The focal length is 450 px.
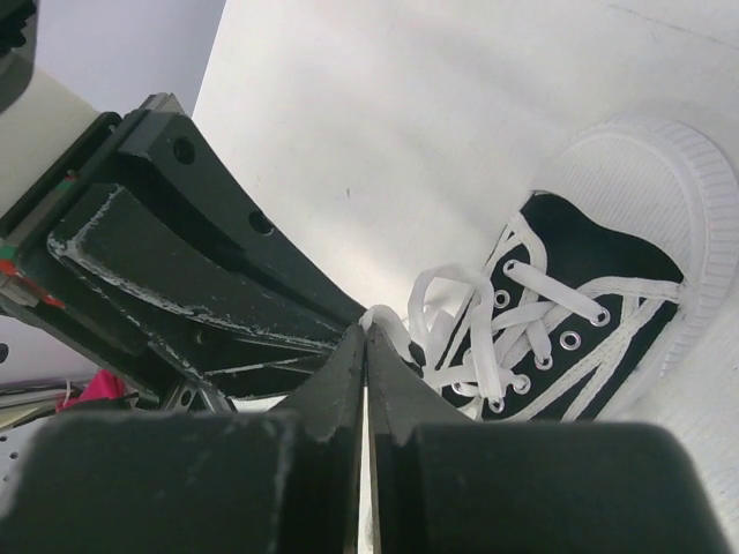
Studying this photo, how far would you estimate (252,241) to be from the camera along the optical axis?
145 mm

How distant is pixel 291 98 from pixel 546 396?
337 millimetres

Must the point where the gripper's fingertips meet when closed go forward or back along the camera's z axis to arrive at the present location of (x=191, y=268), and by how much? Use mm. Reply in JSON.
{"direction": "back", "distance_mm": 20}

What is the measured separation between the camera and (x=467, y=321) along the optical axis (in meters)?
0.218

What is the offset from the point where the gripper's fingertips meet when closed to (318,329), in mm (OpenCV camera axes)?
(-16, -2, 1)

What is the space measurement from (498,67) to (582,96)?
5.7cm

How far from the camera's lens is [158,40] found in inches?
21.22

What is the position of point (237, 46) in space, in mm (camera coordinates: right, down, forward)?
(-141, -249, 470)

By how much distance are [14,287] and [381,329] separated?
0.100 m

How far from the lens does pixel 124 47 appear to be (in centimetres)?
52.5

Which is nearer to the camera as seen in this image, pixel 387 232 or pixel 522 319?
pixel 522 319

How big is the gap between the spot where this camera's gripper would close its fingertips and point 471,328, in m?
0.069

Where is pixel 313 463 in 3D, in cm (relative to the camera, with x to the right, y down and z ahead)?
(-0.5, 1.7, 4.3)

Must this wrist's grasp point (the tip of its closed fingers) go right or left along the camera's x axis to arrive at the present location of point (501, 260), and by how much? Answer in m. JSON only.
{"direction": "right", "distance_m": 0.064}

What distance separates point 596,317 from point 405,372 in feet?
0.411

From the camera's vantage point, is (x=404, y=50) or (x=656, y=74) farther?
(x=404, y=50)

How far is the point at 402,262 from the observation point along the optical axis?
1.051 ft

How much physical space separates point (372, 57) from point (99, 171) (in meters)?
0.269

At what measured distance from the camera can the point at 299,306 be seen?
151mm

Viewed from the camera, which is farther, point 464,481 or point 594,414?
point 594,414

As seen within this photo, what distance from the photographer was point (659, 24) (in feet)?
0.691

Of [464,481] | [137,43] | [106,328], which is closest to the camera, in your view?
[464,481]

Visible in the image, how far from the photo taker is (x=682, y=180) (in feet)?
0.573

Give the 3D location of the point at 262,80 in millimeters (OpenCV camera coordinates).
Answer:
(-106, -198, 438)

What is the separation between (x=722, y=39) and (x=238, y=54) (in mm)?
421

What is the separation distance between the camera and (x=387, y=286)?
0.330m

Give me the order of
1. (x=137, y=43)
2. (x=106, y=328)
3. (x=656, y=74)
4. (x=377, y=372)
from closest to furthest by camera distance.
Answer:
(x=377, y=372) → (x=106, y=328) → (x=656, y=74) → (x=137, y=43)
